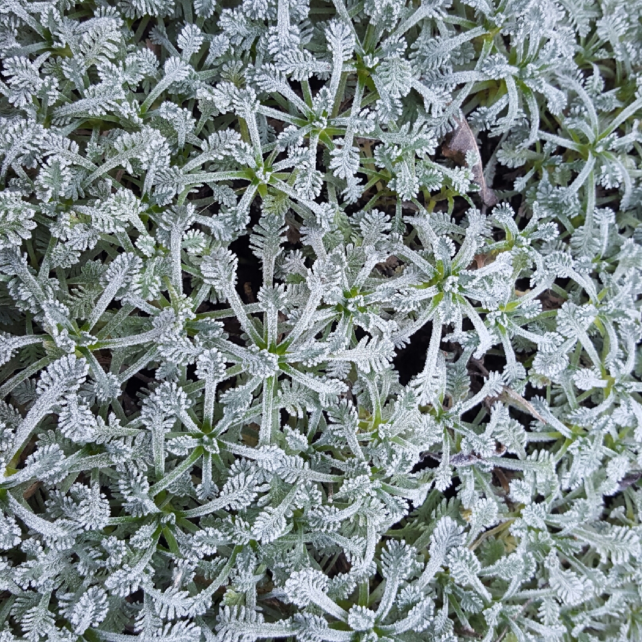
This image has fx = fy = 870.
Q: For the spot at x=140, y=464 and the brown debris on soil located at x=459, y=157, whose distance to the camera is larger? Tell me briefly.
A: It's the brown debris on soil located at x=459, y=157.
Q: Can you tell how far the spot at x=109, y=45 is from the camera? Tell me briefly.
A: That's 34.2 centimetres.
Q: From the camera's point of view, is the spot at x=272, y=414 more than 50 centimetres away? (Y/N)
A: N
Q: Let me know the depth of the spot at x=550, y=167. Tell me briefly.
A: Estimated at 41.2 centimetres.
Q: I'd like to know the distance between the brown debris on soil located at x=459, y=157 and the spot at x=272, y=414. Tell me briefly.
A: Around 14.8 centimetres.
